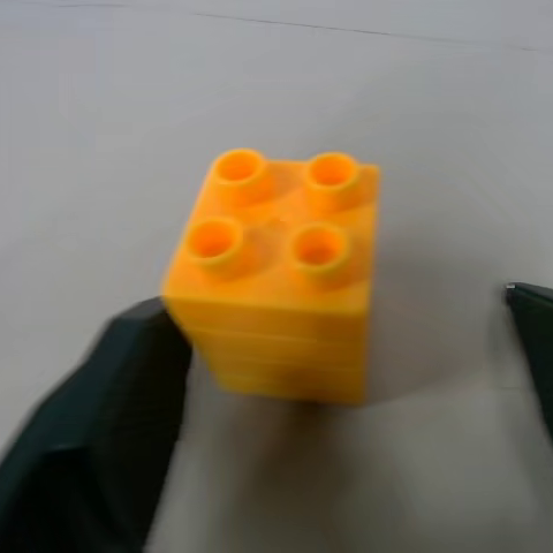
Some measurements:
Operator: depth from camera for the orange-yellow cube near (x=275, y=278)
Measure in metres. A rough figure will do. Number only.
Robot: 0.07
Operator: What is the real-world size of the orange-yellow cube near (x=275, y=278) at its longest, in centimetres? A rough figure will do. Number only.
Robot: 5
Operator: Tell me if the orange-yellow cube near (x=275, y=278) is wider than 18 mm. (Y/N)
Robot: Y.
